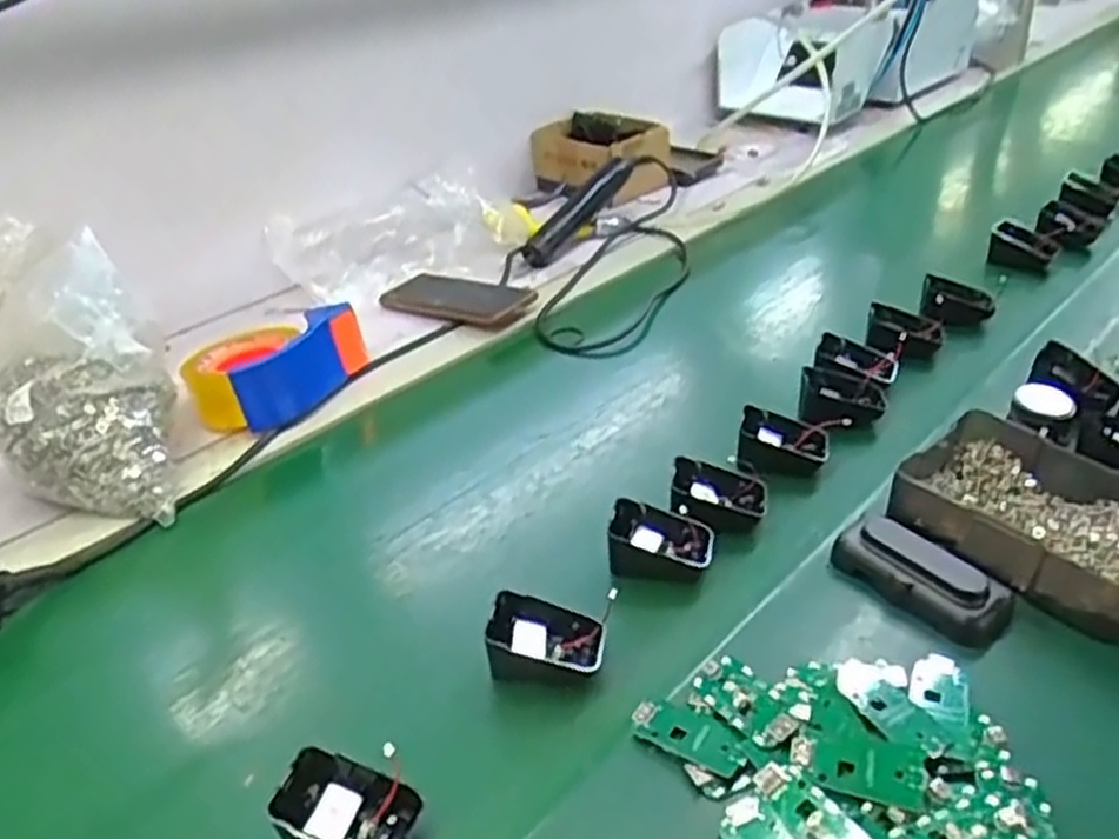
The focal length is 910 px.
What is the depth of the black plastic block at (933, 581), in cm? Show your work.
Endpoints: (843, 530), (1005, 629)
Physical size ≈ 11.8 cm
Size in pixels = √((1005 - 843)² + (629 - 530)²) = 190 px
Distance = focal length × physical size / size in pixels = 910 × 11.8 / 190 = 56.5 cm
